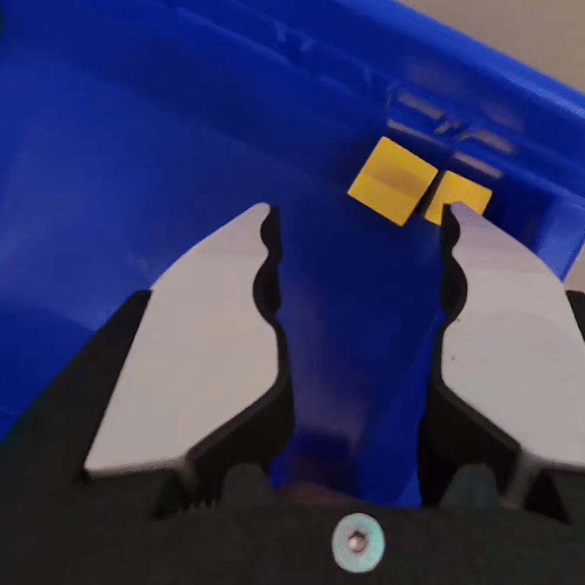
[request] Is the distance from the camera to the point at (x=209, y=512) greater than the distance to the point at (x=199, y=309)? (Y/N)
[reply] N
[request] From where this photo was taken, how far away is the point at (x=370, y=86)? In millimetres, please.
[reply] 115 millimeters
[request] Estimate the camera's range to the point at (x=136, y=346). In millimetres, please.
[reply] 86 millimeters
